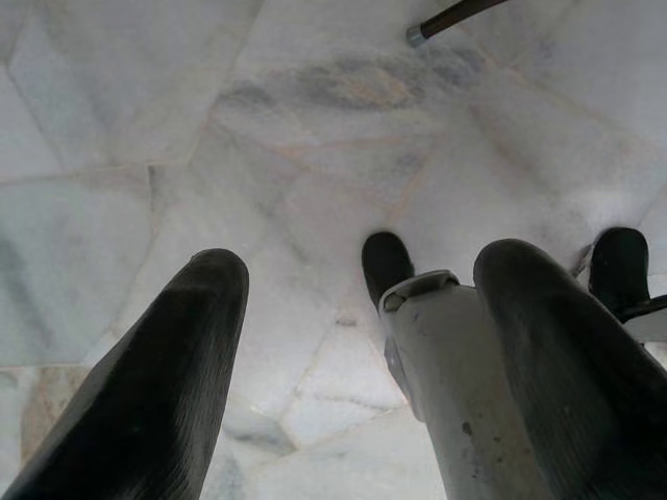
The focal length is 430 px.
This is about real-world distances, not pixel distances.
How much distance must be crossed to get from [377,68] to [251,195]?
0.864ft

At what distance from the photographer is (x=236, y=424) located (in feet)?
2.244

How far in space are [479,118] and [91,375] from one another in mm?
635

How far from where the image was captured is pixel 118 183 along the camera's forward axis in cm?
66.4

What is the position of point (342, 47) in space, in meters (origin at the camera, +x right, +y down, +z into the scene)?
(0.010, -0.295, 0.615)

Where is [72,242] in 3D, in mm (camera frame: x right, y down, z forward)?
(-423, -12, 681)

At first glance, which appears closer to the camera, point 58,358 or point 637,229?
point 637,229

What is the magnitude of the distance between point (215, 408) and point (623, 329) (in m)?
0.071

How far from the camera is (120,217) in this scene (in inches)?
26.33

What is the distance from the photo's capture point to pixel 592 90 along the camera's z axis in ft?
1.954

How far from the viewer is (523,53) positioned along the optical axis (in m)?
0.598

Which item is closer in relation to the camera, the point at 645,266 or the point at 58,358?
the point at 645,266

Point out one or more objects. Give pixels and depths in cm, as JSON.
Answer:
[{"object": "pale floor tiles", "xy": [313, 157], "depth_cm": 63.2}]

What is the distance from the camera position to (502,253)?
96 mm

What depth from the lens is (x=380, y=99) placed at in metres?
0.617

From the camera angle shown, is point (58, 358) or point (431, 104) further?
point (58, 358)

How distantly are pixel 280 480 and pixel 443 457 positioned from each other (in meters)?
0.639

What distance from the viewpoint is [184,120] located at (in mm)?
644
